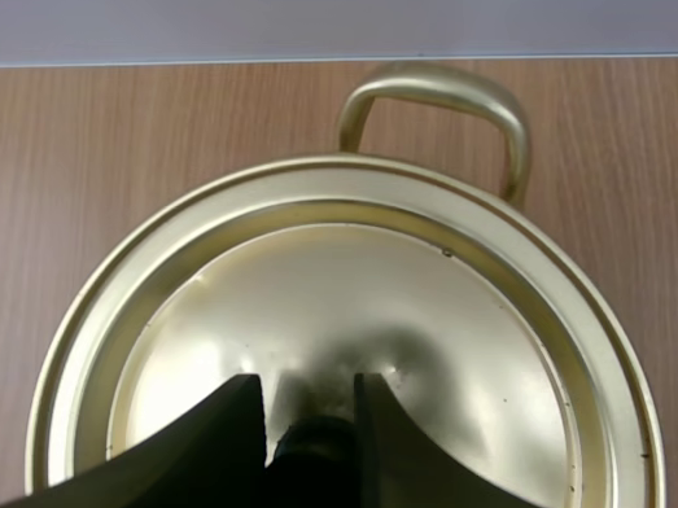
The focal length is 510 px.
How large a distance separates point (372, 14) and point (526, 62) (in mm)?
66

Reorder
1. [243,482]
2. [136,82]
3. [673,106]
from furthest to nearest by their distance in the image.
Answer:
[136,82]
[673,106]
[243,482]

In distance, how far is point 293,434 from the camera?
12.7 centimetres

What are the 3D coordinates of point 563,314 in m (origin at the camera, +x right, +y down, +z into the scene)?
(0.057, 0.015, 0.124)

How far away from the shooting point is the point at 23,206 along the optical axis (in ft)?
0.80

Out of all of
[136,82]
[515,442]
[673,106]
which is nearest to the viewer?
[515,442]

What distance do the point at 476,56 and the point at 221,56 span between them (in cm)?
11.1

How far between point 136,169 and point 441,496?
0.21m

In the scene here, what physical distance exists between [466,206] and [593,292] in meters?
0.04

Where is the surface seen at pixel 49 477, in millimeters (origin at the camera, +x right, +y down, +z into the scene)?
(-83, 64, 146)

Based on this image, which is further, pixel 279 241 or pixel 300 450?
pixel 279 241

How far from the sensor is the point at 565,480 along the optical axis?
0.13 metres

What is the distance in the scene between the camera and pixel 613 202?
0.636 feet

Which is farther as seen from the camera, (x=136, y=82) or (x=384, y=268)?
(x=136, y=82)

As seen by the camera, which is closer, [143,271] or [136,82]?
[143,271]

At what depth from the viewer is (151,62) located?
0.23m

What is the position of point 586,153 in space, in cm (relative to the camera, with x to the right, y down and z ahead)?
(9.9, -4.0, 19.7)

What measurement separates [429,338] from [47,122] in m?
0.21

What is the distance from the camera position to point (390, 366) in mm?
142

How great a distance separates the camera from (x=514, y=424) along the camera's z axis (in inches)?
5.19

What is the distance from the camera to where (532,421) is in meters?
0.13

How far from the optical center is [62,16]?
0.23 metres

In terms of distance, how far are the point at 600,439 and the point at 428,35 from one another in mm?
159
